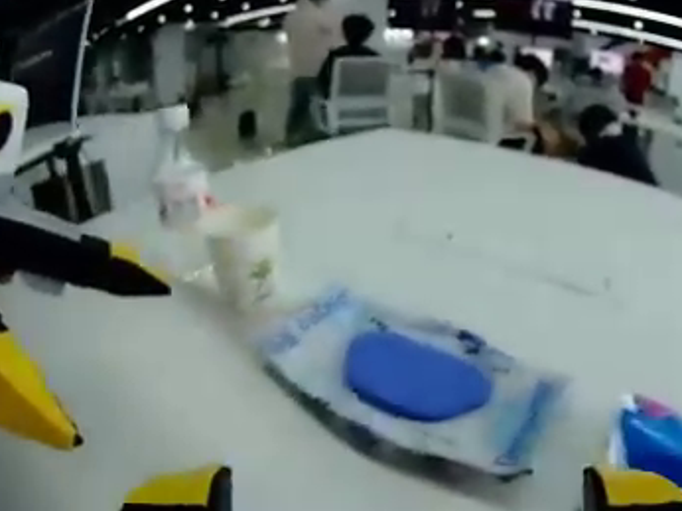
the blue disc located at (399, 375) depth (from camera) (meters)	0.280
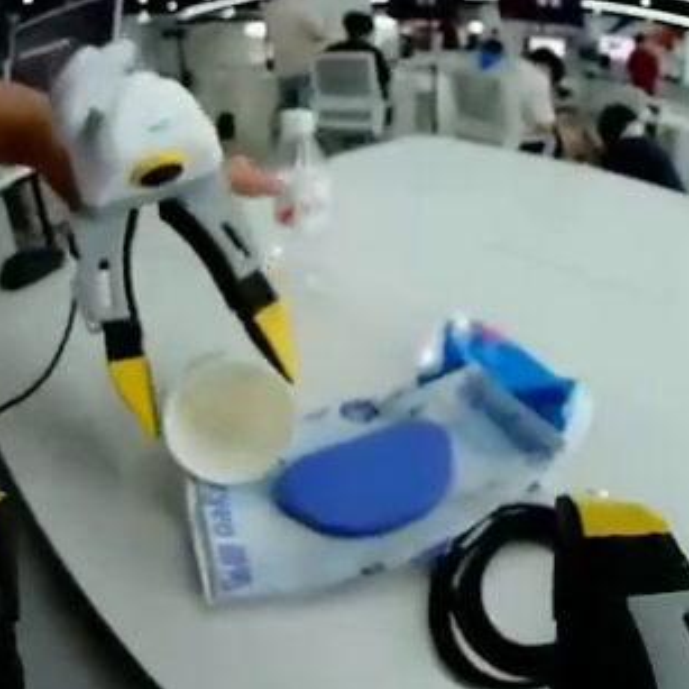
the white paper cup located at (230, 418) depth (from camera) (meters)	0.249
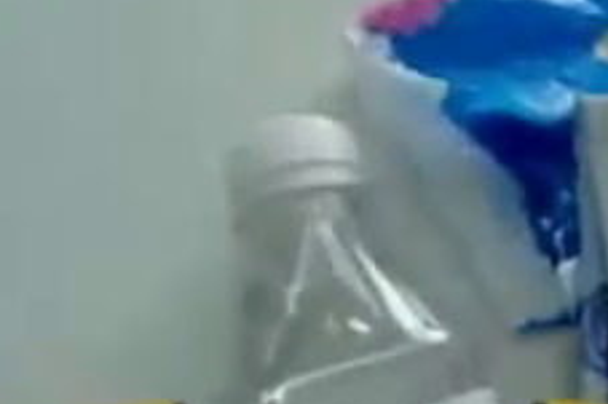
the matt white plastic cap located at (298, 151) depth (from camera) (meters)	0.119
